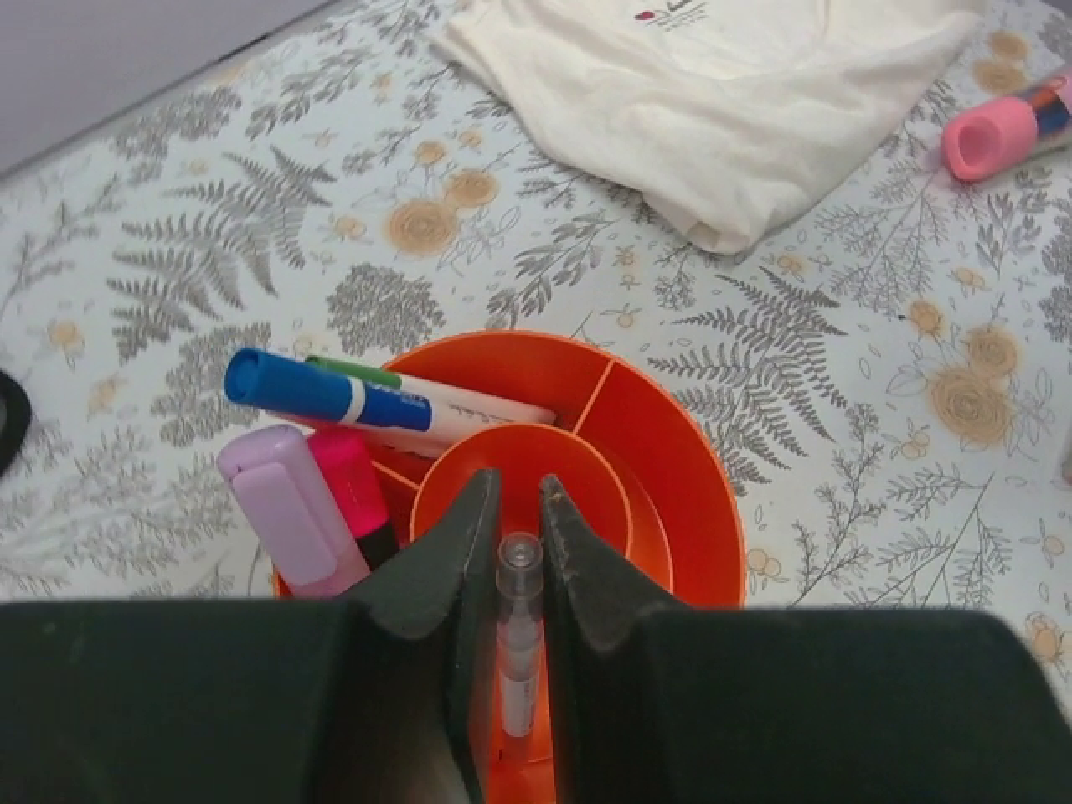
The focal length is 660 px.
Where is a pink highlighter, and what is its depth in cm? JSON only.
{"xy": [270, 469], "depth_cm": 17.3}
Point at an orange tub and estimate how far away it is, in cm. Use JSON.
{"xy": [633, 461], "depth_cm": 25.4}
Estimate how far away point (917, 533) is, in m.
0.314
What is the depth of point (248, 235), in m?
0.365
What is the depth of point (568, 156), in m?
0.391
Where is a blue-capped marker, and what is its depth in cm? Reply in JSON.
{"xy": [265, 381], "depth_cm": 17.0}
